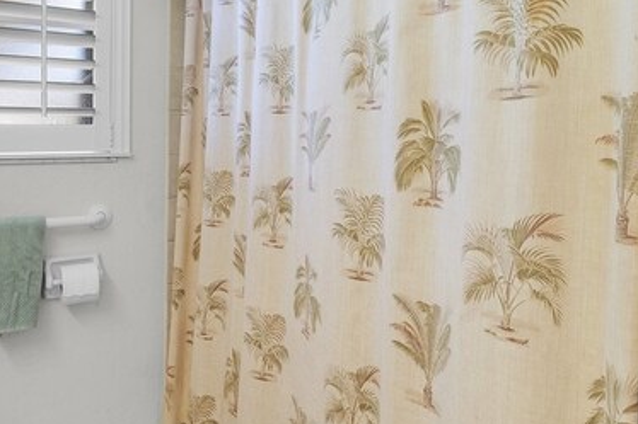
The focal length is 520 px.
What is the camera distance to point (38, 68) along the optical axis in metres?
1.55

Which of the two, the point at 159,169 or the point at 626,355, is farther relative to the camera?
the point at 159,169

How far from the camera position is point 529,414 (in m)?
0.93

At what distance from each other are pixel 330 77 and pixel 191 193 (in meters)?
0.86

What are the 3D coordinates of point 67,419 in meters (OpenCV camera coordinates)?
(-0.89, 0.73, 1.81)

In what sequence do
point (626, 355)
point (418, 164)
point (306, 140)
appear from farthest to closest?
1. point (306, 140)
2. point (418, 164)
3. point (626, 355)

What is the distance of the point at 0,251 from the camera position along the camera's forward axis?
1516 mm

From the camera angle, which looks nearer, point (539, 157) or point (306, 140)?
point (539, 157)

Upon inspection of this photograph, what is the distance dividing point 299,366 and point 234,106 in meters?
0.79

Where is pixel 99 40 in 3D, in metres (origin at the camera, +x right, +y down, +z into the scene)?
(-0.76, -0.60, 1.66)

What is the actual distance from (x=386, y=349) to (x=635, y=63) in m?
0.70

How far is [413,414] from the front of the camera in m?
1.12

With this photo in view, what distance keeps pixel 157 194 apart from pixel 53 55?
62 cm

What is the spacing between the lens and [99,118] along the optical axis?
5.60ft

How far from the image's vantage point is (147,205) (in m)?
1.88

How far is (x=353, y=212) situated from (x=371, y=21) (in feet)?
1.42

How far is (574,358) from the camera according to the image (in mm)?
884

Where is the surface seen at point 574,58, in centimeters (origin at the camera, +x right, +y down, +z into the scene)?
(39, -24, 83)

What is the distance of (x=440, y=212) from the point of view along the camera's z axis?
1.04 metres

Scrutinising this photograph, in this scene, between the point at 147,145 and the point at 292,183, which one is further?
the point at 147,145

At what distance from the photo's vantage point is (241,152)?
5.11 ft

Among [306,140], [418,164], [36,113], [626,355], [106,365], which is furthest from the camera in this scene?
[106,365]

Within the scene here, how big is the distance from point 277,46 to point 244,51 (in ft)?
0.53
